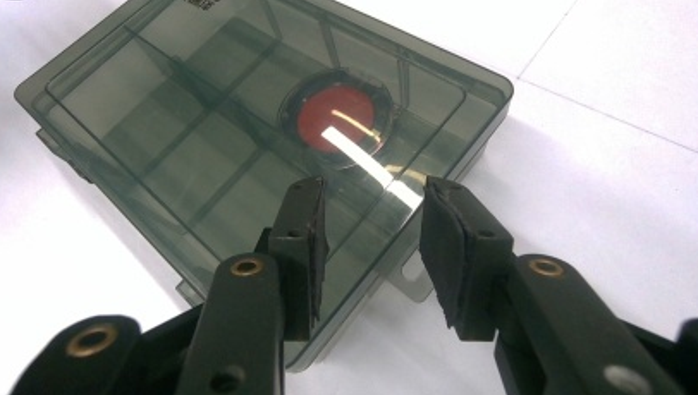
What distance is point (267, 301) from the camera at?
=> 2.5 inches.
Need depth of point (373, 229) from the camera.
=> Close to 5.0 inches.
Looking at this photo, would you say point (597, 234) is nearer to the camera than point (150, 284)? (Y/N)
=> Y
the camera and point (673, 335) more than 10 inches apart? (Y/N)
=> N
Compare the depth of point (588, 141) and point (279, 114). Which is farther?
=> I'd go with point (279, 114).
